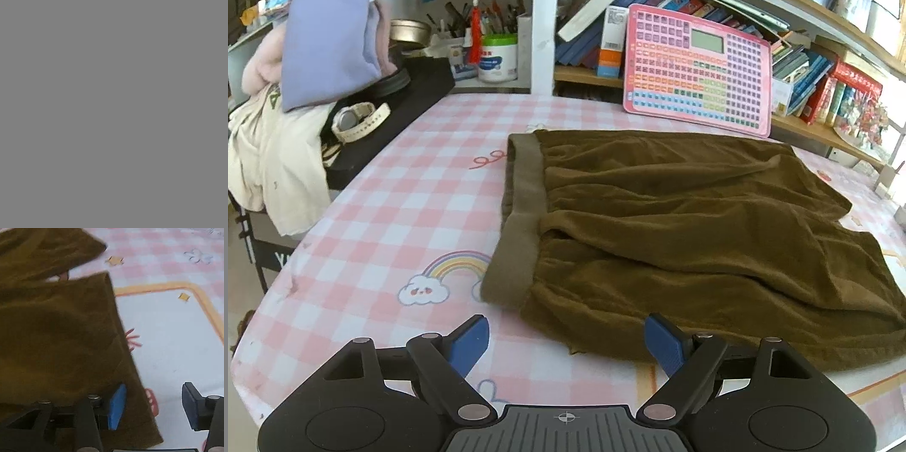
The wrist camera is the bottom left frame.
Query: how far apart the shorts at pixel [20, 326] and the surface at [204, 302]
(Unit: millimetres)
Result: 201 millimetres.
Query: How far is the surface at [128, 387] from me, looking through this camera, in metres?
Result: 0.167 metres.
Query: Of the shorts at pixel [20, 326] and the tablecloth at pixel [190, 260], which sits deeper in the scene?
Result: The tablecloth.
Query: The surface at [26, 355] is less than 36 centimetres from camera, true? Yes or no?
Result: Yes.
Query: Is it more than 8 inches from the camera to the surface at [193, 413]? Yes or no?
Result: No.
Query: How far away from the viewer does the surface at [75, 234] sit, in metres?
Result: 0.334 metres.
